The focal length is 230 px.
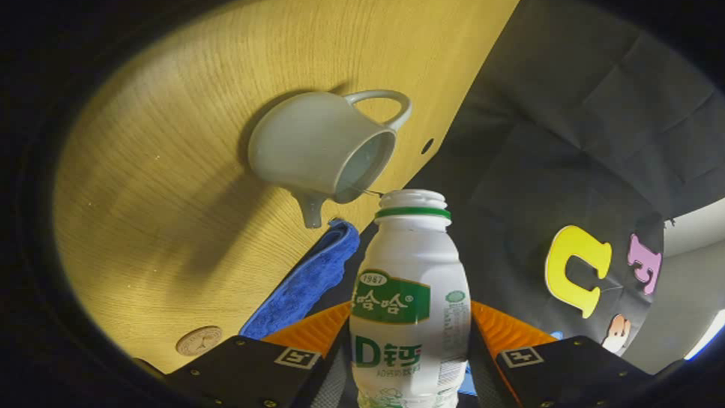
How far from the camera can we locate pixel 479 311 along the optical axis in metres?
0.10

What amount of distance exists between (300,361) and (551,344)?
4.09 inches

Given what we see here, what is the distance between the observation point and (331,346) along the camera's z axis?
79 millimetres

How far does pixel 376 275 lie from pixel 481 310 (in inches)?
2.63

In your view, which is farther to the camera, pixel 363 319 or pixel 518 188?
pixel 518 188

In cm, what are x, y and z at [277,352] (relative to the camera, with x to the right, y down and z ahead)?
(-3.8, 6.4, 6.5)

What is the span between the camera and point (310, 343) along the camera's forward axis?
0.263 ft

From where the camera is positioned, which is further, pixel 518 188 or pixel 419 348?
pixel 518 188

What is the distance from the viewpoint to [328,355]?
0.238ft

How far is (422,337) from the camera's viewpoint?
0.254 feet

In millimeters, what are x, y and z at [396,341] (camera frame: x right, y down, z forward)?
(12, 65, 78)

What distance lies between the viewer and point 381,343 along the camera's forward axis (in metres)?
0.08

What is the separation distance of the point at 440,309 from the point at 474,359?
0.04m

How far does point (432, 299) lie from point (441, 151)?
0.67m

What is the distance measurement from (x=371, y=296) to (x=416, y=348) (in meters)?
0.03

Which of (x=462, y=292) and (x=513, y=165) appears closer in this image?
(x=462, y=292)

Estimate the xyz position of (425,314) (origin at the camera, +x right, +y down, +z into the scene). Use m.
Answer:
(0.025, 0.052, 0.081)

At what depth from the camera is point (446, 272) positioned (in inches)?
3.55

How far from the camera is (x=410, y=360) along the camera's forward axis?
73mm

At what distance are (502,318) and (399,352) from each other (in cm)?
5.9

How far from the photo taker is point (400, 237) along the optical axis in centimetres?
10.0
